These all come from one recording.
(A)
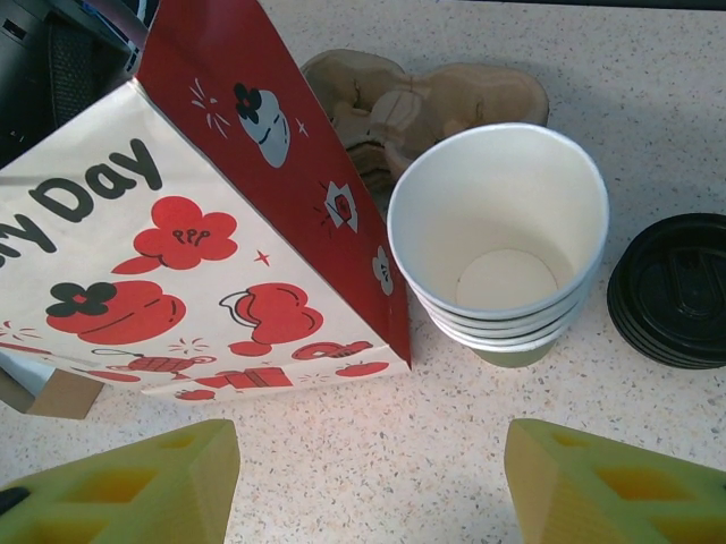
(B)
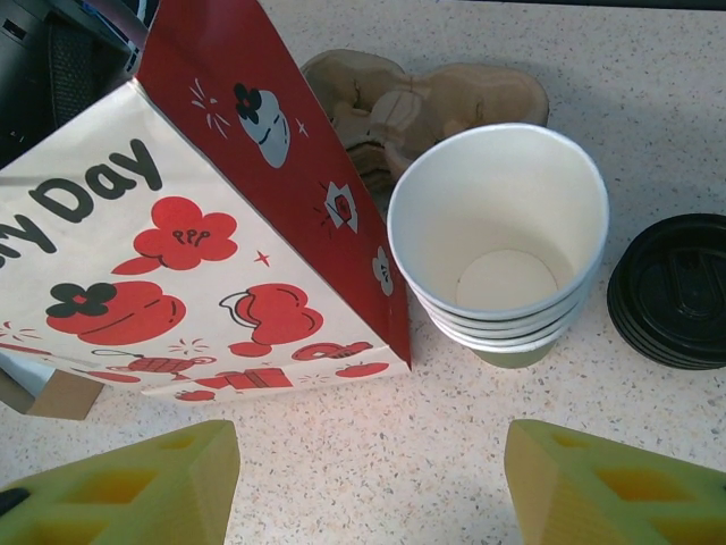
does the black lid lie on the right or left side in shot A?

right

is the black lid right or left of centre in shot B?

right

